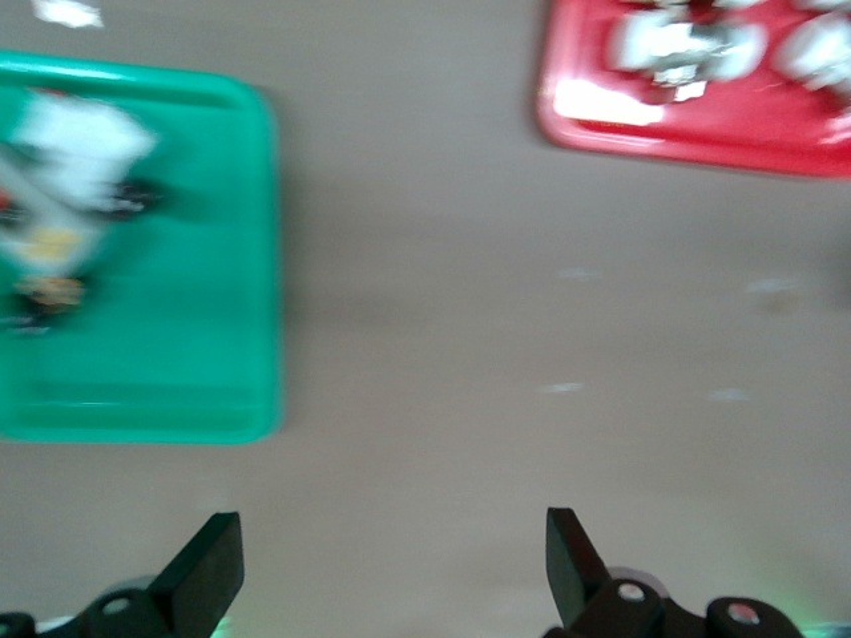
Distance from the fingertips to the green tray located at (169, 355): 41.1 cm.
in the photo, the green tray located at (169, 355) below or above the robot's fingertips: Above.
